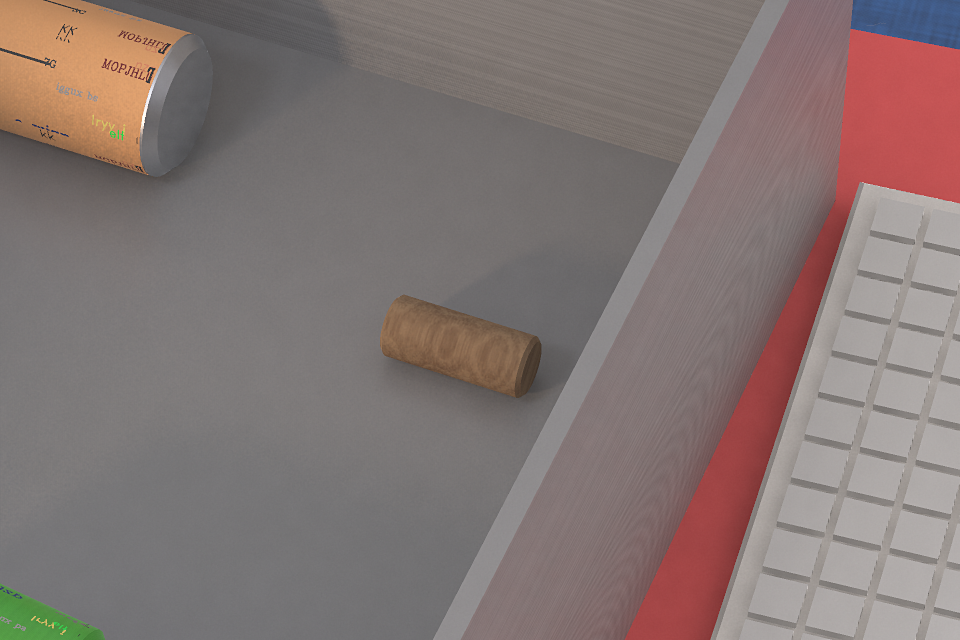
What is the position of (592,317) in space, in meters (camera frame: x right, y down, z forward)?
(0.039, -0.001, 1.291)

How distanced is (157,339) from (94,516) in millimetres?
79

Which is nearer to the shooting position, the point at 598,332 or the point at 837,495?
the point at 598,332

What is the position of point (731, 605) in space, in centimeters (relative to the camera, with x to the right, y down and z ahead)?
(8.1, 9.2, 119.7)

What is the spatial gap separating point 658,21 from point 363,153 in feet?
0.414

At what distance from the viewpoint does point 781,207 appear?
124.0 cm

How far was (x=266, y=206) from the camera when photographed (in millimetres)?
1326

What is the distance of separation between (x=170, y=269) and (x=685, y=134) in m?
0.190

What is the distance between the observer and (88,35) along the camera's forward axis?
130.9 centimetres

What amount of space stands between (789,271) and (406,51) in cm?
17.0

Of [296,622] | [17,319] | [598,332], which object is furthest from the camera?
[17,319]

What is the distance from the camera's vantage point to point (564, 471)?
105.7cm

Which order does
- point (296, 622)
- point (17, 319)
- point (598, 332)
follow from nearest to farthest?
point (598, 332) → point (296, 622) → point (17, 319)

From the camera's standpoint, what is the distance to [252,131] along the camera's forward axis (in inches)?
53.15

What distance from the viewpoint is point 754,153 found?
1.173 meters

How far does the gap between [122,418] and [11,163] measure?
5.04 inches

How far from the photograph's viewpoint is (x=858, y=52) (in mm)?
1375

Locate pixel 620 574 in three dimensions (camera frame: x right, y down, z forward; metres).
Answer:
(0.044, 0.081, 1.170)

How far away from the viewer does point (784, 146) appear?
3.984 feet

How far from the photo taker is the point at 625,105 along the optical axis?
1325mm

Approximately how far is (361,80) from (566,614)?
31.6 centimetres

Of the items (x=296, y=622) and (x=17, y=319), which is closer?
(x=296, y=622)
